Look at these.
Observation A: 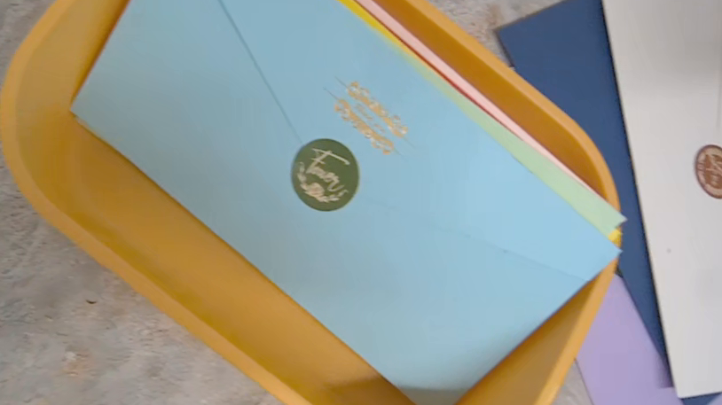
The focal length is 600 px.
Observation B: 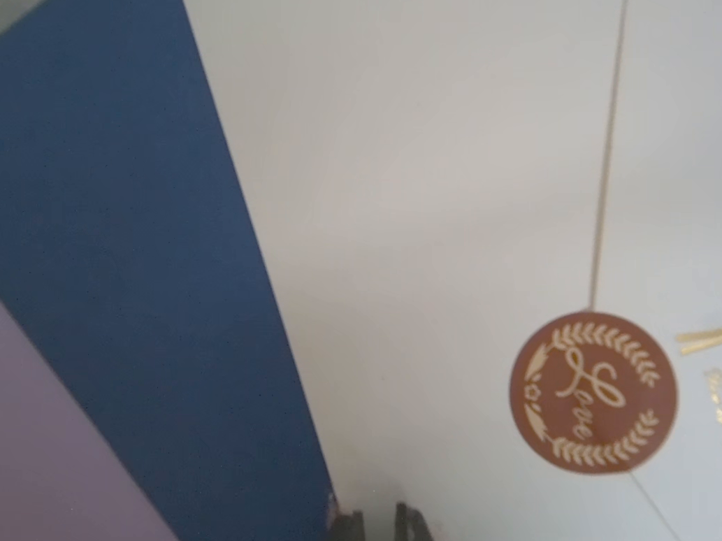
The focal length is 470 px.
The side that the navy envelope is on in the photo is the left.
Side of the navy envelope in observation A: right.
